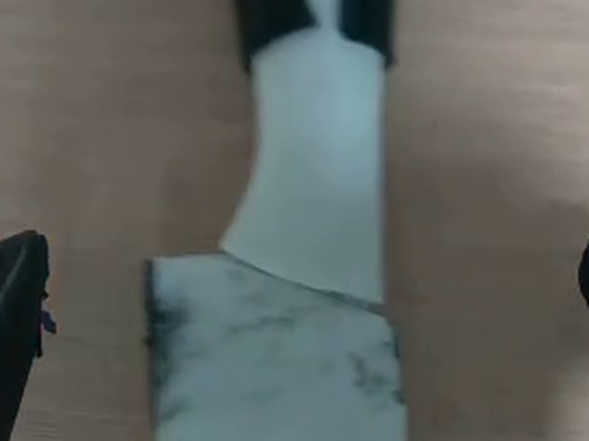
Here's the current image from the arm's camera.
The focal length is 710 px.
[request] Is the surface at (46,157) nearer to the point the photo was taken from than the black-banded handle located at (318,124)? Return a boolean.
[reply] False
[request] How far is the surface at (507,290) away from the surface at (472,424), in cm?
[reply] 3.1
[request] At what distance from the camera does the surface at (322,146) appear, in cm?
[reply] 13.5
